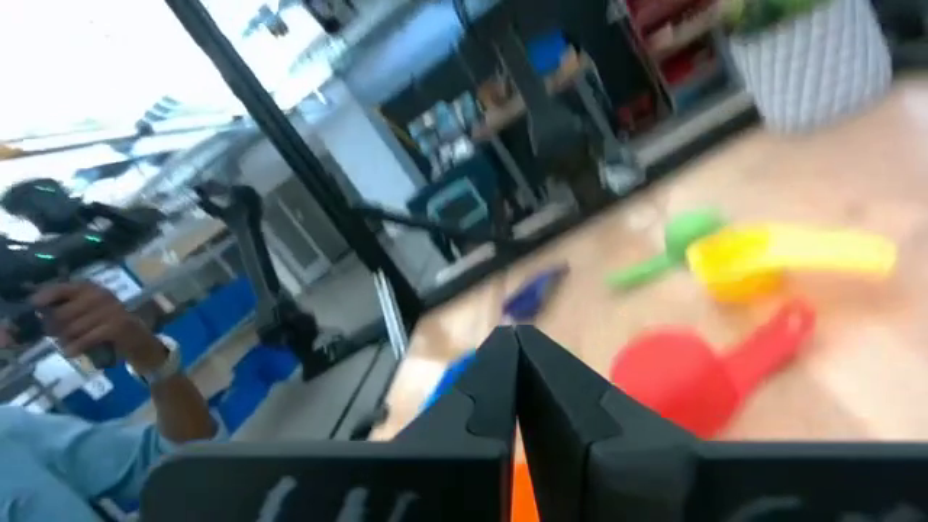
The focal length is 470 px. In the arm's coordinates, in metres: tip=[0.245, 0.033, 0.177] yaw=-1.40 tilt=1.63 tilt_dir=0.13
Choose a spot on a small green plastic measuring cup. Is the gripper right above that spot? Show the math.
Small green plastic measuring cup: at (690, 225)
Going straight down, the gripper lands: below the image
Error right in the image ≈ 0.145 m
Error up in the image ≈ 0.352 m
Image right, in the arm's axes = (cos(yaw), sin(yaw)) = (cos(-1.40), sin(-1.40)) = (0.170, -0.985)
Image up, in the arm's axes = (-sin(yaw), cos(yaw)) = (0.985, 0.170)
Move = error right * image right + error up * image up = 0.145 * (0.170, -0.985) + 0.352 * (0.985, 0.170) = (0.371, -0.083) m
Target = tip + move = (0.245, 0.033) + (0.371, -0.083) = (0.616, -0.050) m
Distance to move = sqrt(0.371^2 + (-0.083)^2) = 0.380 m
Lined up (within 0.02 m)? 0.380 >= 0.02, so no
